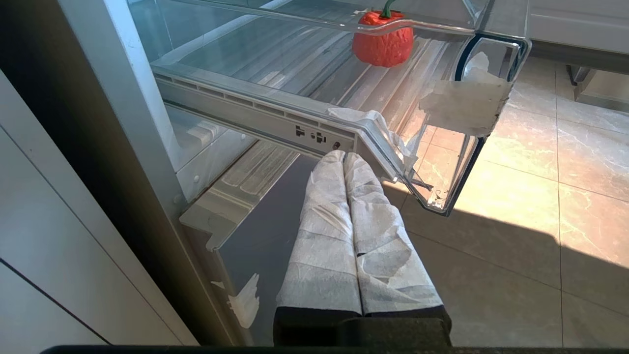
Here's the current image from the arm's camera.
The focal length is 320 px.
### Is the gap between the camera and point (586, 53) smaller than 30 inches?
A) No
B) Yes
B

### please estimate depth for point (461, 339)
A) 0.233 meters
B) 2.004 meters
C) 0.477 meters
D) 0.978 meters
D

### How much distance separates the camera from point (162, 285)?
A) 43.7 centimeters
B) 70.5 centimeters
A

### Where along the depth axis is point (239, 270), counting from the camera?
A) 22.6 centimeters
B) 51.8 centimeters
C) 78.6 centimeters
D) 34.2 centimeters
D

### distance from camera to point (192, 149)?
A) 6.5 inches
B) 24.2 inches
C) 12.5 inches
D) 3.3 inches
C

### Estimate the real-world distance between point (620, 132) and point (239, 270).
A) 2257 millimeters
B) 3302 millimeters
A

